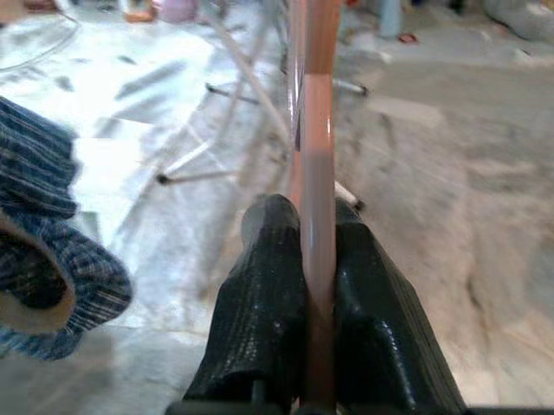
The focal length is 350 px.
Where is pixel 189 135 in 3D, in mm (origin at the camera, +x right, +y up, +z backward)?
(-302, 235, -1200)

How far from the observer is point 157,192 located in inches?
40.99

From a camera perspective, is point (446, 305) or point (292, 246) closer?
point (292, 246)

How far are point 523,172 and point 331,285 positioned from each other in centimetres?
116.7

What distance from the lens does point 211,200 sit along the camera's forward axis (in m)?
1.007

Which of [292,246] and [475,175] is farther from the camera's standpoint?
[475,175]

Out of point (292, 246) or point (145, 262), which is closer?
point (292, 246)

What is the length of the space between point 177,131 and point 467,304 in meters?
1.006

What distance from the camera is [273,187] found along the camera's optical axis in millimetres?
1024

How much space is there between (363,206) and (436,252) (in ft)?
0.696

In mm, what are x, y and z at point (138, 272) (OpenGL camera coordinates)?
(-345, -173, -871)

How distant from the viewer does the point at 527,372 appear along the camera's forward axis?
680 millimetres

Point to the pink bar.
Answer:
(315,130)

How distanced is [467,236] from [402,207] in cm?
17.0

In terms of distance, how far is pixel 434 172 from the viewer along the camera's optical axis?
3.310 feet

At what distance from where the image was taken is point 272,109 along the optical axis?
83.7 cm

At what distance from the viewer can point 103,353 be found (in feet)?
2.524

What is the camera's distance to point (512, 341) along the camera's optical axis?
2.366 ft
